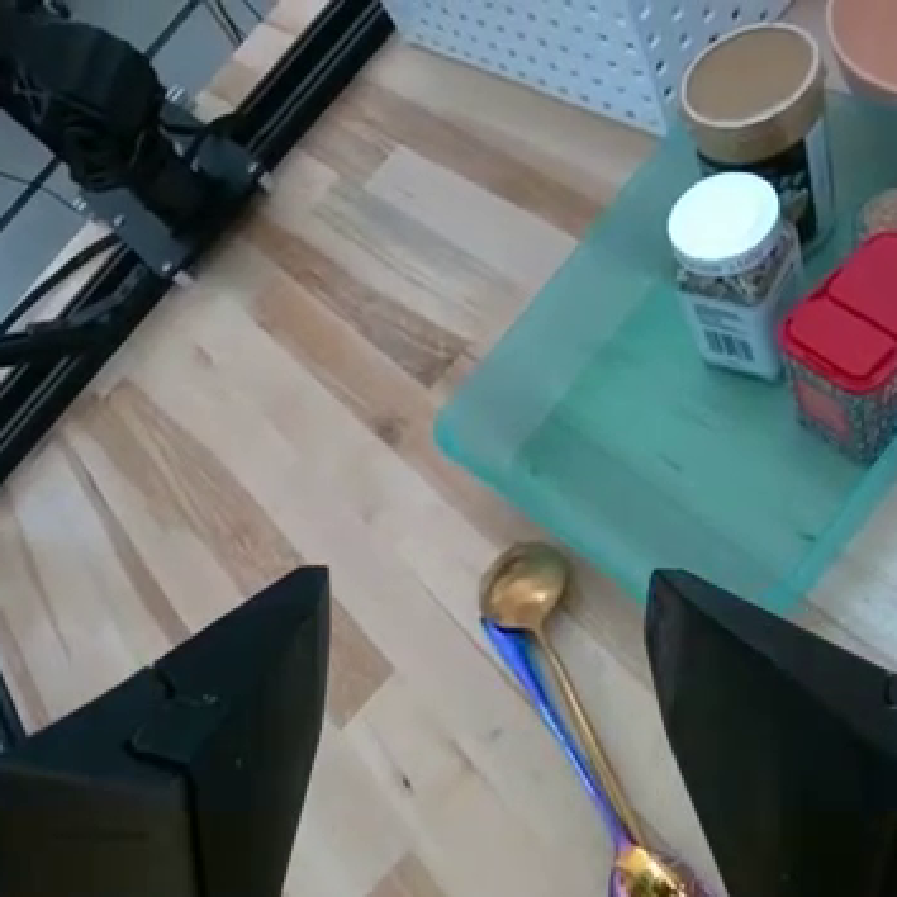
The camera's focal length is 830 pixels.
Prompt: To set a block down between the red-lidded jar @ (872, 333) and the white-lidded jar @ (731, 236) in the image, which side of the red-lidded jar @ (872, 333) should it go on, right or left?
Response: left

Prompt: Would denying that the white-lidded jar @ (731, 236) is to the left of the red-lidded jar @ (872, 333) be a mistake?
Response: yes

